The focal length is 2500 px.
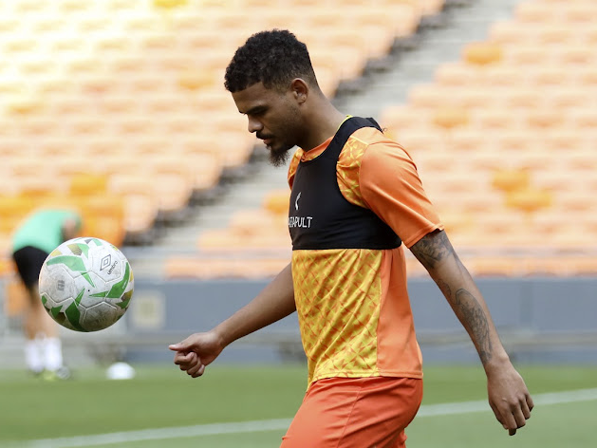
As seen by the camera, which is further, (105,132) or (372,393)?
(105,132)

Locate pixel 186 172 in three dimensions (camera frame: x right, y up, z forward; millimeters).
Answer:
(-1464, 676, 32649)

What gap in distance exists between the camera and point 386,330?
785 centimetres

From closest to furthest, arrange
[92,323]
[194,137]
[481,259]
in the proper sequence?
[92,323], [481,259], [194,137]

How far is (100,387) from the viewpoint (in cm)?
2382

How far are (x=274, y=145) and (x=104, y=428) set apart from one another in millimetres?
10299

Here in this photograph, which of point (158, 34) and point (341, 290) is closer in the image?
point (341, 290)

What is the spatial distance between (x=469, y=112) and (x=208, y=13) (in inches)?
211

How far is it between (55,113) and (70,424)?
54.2ft

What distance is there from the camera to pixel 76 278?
30.8 feet

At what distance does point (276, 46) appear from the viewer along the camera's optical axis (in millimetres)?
8023

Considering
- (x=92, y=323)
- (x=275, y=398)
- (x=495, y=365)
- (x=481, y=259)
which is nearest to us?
(x=495, y=365)

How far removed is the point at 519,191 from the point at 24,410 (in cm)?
1129

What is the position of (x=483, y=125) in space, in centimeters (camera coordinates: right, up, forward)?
(237, 126, 3193)

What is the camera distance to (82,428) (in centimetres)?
1821

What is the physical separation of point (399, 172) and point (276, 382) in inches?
673

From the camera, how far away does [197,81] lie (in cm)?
3452

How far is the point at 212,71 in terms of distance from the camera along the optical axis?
34.6 metres

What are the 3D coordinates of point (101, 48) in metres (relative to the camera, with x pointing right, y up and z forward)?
(-2.84, 2.52, 35.86)

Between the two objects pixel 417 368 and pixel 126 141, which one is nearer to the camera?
pixel 417 368

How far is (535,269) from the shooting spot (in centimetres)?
2776

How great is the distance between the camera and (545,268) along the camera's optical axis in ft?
90.9

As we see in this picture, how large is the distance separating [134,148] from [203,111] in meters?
1.14
